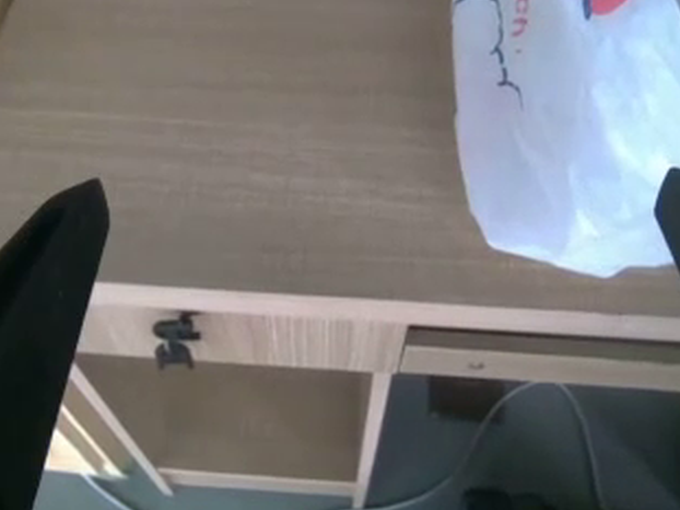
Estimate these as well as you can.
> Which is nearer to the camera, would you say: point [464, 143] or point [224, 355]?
Point [464, 143]
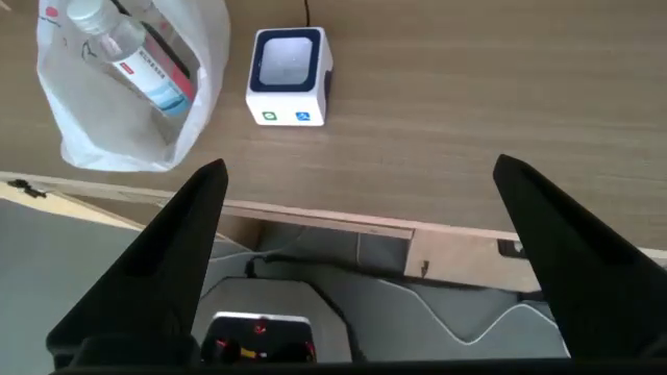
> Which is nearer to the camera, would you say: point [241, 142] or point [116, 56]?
Point [116, 56]
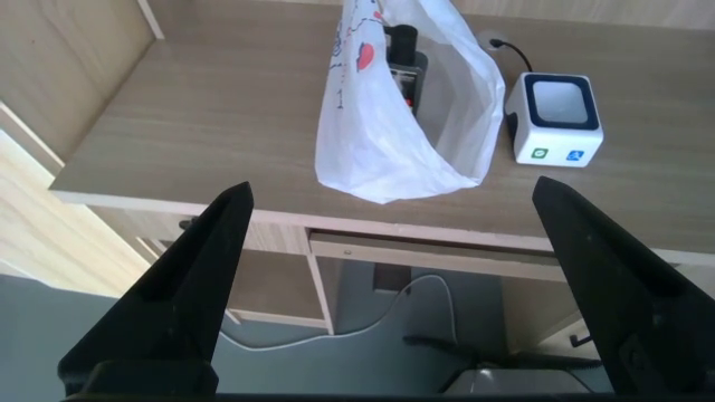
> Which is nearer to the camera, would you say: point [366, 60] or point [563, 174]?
Point [366, 60]
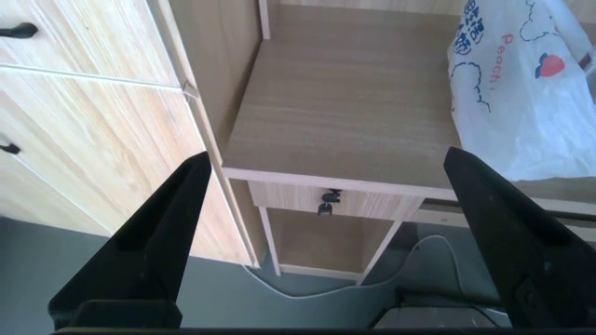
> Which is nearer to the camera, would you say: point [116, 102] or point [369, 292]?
Point [116, 102]
